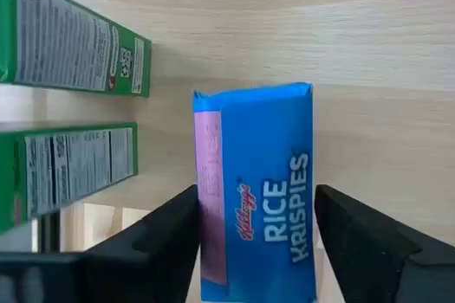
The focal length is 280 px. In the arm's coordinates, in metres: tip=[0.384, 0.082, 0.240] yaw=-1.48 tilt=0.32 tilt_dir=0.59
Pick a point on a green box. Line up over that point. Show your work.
Green box: pixel (38, 41)
Going straight down, the gripper lands at: (263, 198)
Offset right in the image ~ -0.085 m
Offset up in the image ~ 0.061 m
Image right, in the arm's axes = (cos(yaw), sin(yaw)) = (cos(-1.48), sin(-1.48)) = (0.091, -0.996)
Image up, in the arm's axes = (-sin(yaw), cos(yaw)) = (0.996, 0.091)
Move = offset right * image right + offset up * image up = -0.085 * (0.091, -0.996) + 0.061 * (0.996, 0.091) = (0.053, 0.090) m
New position = tip + move = (0.384, 0.082) + (0.053, 0.090) = (0.437, 0.172) m
Distance to move = sqrt(0.053**2 + 0.090**2) = 0.104 m
Lined up to begin with (within 0.02 m)? 0.104 >= 0.02, so no
